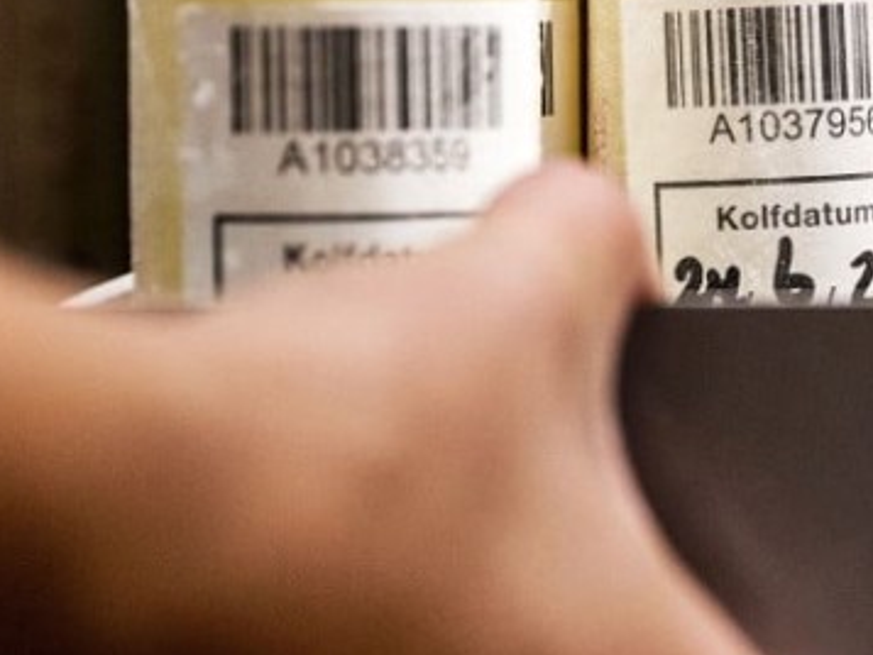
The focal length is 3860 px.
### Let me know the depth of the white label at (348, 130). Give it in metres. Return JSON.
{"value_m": 0.531}

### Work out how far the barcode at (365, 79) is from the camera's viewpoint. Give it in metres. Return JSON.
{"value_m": 0.532}

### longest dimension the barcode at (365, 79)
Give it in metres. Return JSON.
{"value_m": 0.037}

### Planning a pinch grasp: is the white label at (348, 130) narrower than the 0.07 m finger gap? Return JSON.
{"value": true}

